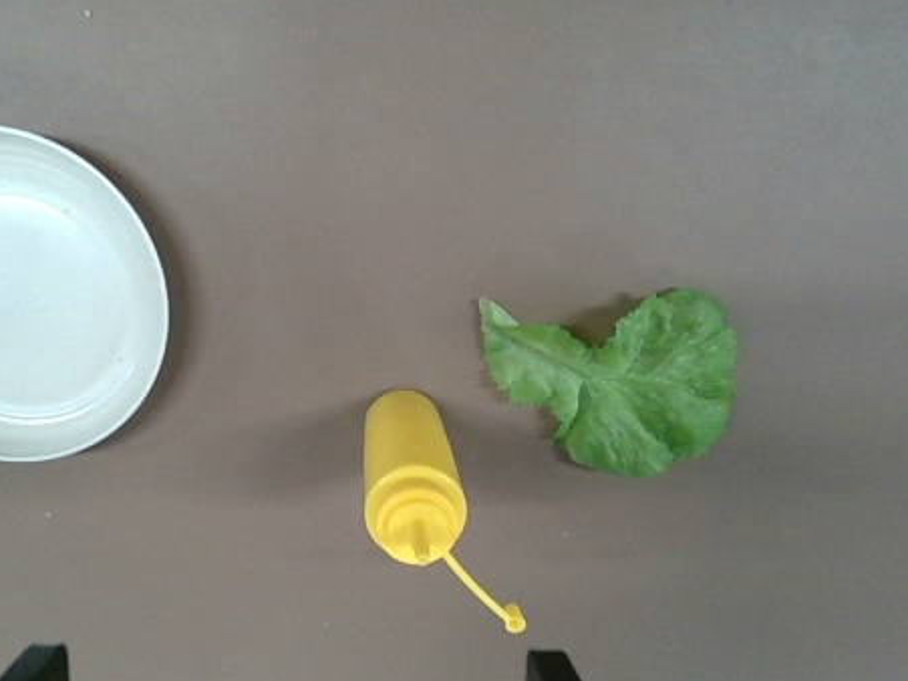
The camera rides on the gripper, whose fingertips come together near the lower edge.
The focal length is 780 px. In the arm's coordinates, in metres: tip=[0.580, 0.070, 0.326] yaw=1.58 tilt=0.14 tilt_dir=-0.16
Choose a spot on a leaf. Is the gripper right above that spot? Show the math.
Leaf: pixel (639, 401)
Going straight down, the gripper lands at: (345, 348)
Gap right in the image ≈ 0.180 m
Gap up in the image ≈ -0.033 m
Image right, in the arm's axes = (cos(yaw), sin(yaw)) = (cos(1.58), sin(1.58)) = (-0.009, 1.000)
Image up, in the arm's axes = (-sin(yaw), cos(yaw)) = (-1.000, -0.009)
Move = gap right · image right + gap up · image up = 0.180 · (-0.009, 1.000) + (-0.033) · (-1.000, -0.009) = (0.031, 0.180) m
Target = tip + move = (0.580, 0.070) + (0.031, 0.180) = (0.611, 0.250) m
Distance to move = √(0.031² + 0.180²) = 0.183 m
Lined up (within 0.02 m)? 0.183 ≥ 0.02, so no
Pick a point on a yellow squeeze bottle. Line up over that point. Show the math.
Yellow squeeze bottle: pixel (415, 500)
Going straight down, the gripper lands at: (345, 348)
Gap right in the image ≈ 0.035 m
Gap up in the image ≈ -0.039 m
Image right, in the arm's axes = (cos(yaw), sin(yaw)) = (cos(1.58), sin(1.58)) = (-0.009, 1.000)
Image up, in the arm's axes = (-sin(yaw), cos(yaw)) = (-1.000, -0.009)
Move = gap right · image right + gap up · image up = 0.035 · (-0.009, 1.000) + (-0.039) · (-1.000, -0.009) = (0.039, 0.035) m
Target = tip + move = (0.580, 0.070) + (0.039, 0.035) = (0.619, 0.105) m
Distance to move = √(0.039² + 0.035²) = 0.052 m
Lined up before the move (within 0.02 m)? 0.052 ≥ 0.02, so no
